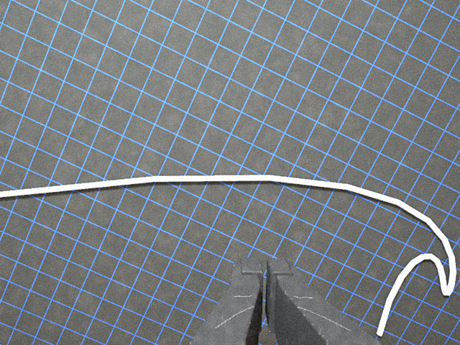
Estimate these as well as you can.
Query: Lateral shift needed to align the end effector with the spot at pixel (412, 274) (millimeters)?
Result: right: 102
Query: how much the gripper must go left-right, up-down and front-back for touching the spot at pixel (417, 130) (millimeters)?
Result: right: 98 / up: 68 / forward: 60
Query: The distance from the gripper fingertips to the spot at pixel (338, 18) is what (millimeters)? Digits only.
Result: 151
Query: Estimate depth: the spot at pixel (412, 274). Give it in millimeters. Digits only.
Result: 203
